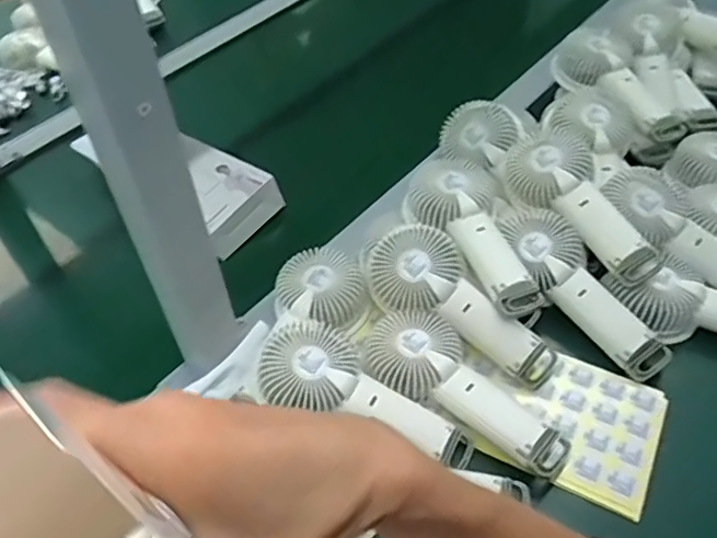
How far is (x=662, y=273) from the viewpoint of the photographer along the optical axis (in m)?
0.58

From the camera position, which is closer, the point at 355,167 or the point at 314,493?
the point at 314,493

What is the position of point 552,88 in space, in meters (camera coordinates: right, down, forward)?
(0.236, -0.221, 0.789)

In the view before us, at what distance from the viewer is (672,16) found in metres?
0.78

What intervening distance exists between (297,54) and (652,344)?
1300 millimetres

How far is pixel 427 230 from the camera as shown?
591 millimetres

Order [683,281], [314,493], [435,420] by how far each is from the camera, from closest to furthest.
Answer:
1. [314,493]
2. [435,420]
3. [683,281]

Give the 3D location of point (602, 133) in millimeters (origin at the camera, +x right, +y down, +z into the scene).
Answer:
(246, -137, 653)

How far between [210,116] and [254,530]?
165.8 cm

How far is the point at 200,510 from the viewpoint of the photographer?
0.21m

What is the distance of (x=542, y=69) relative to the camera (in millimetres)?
834

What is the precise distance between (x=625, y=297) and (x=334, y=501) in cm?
42.2

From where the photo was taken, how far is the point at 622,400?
53.9cm

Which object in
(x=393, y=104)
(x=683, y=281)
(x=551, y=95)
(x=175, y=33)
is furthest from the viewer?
(x=393, y=104)

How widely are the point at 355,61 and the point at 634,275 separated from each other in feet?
4.44

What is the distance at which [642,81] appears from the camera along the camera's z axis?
2.440 ft

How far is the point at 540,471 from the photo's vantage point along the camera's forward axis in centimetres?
48.7

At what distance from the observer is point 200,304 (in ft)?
1.72

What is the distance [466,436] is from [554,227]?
216 millimetres

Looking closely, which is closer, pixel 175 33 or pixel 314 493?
pixel 314 493

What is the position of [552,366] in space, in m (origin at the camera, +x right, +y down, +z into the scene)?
(0.165, 0.083, 0.555)

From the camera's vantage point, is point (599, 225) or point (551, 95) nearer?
point (599, 225)

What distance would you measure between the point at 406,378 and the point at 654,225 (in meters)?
0.27
